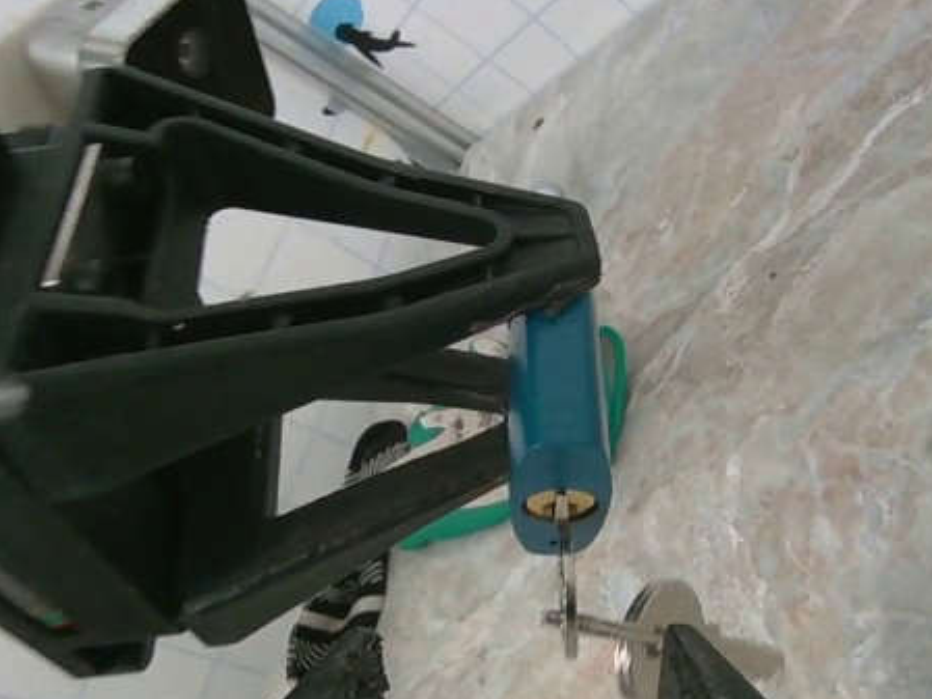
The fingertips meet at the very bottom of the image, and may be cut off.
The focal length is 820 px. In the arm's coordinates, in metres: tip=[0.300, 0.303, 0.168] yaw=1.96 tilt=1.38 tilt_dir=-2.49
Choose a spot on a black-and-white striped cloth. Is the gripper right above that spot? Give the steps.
Black-and-white striped cloth: pixel (349, 604)
Spot straight below the gripper: below the image
Offset right in the image ≈ -0.365 m
Offset up in the image ≈ 0.225 m
Image right, in the arm's axes = (cos(yaw), sin(yaw)) = (cos(1.96), sin(1.96)) = (-0.379, 0.925)
Image up, in the arm's axes = (-sin(yaw), cos(yaw)) = (-0.925, -0.379)
Move = offset right × image right + offset up × image up = -0.365 × (-0.379, 0.925) + 0.225 × (-0.925, -0.379) = (-0.070, -0.423) m
New position = tip + move = (0.300, 0.303) + (-0.070, -0.423) = (0.230, -0.120) m
Length of the move = √((-0.070)² + (-0.423)²) = 0.429 m
Lined up (within 0.02 m)? 0.429 ≥ 0.02, so no
